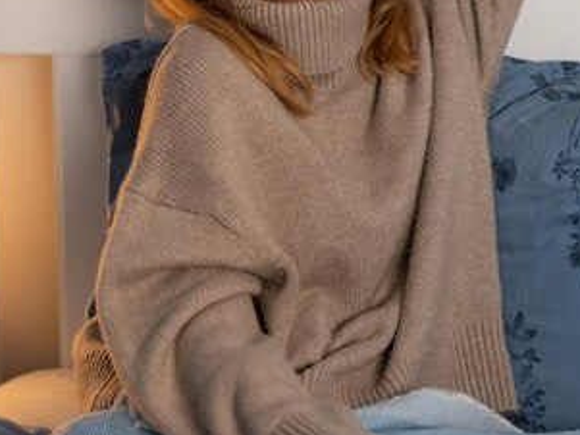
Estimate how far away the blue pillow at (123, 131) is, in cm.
161.1
